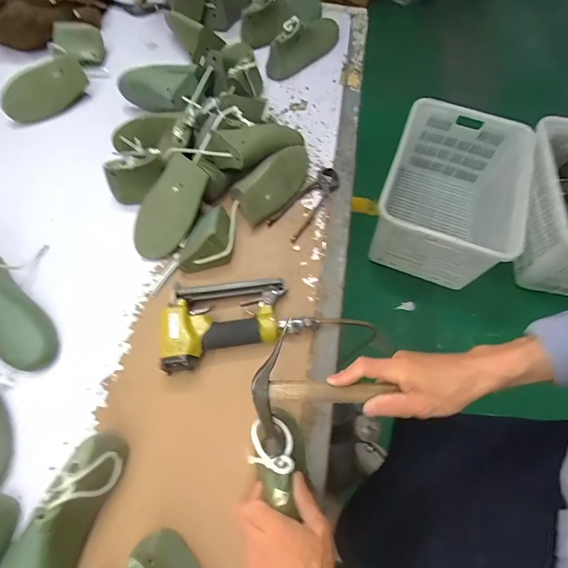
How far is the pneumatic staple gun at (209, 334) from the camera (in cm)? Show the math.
Endpoints: (163, 371), (317, 320)
Actual size ≈ 25.2 cm
Size in pixels = √((317 − 163)² + (371 − 320)²) = 162 px
Focal length ≈ 350 px
Distance = focal length × actual size ÷ size in pixels = 350 × 25.2 ÷ 162 = 54.4 cm
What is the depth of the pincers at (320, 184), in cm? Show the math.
Endpoints: (269, 227), (328, 167)
Actual size ≈ 15.8 cm
Size in pixels = √((328 − 269)² + (227 − 167)²) = 84 px
Distance = focal length × actual size ÷ size in pixels = 350 × 15.8 ÷ 84 = 65.8 cm
